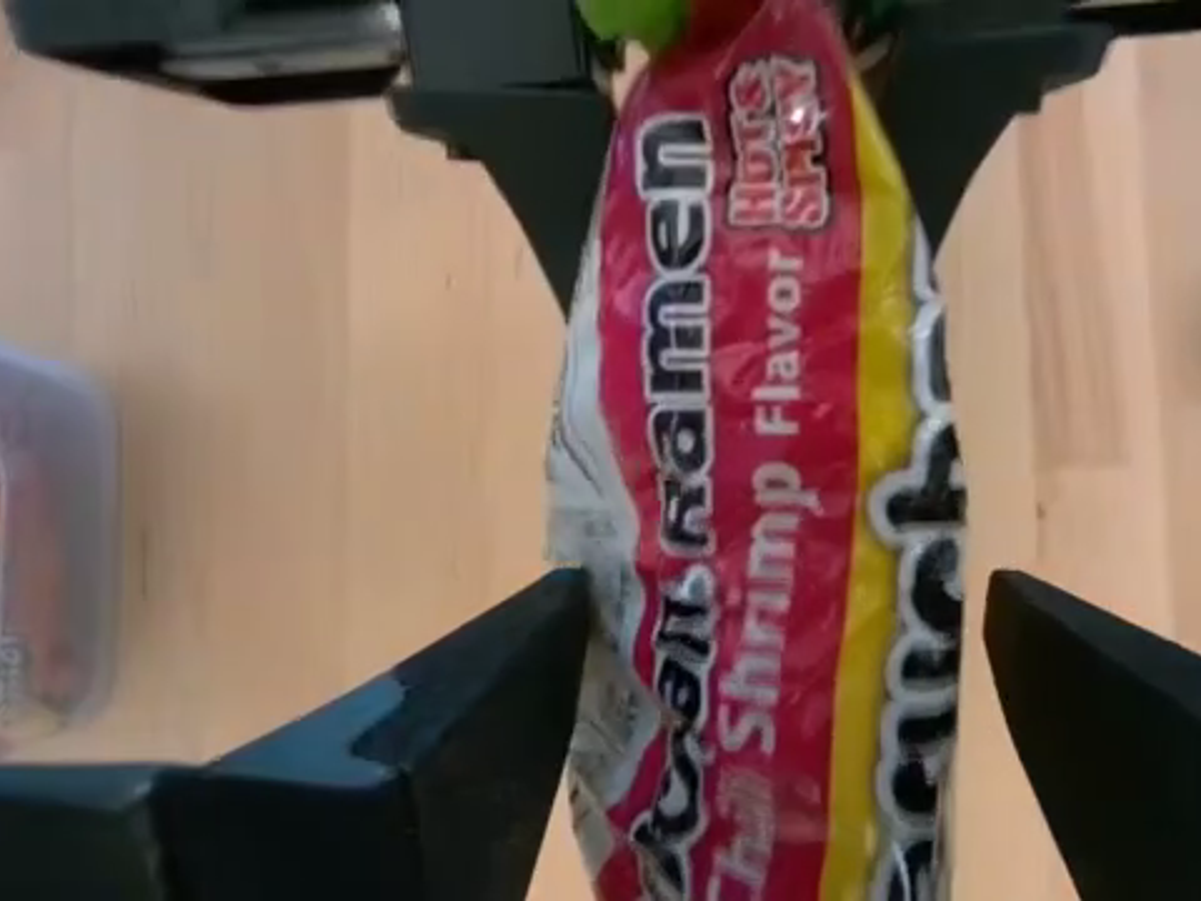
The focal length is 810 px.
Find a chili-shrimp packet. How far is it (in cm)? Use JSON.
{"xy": [764, 451], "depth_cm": 9.2}
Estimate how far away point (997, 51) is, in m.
0.109
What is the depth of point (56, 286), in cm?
27.4
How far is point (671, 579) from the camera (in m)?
0.094
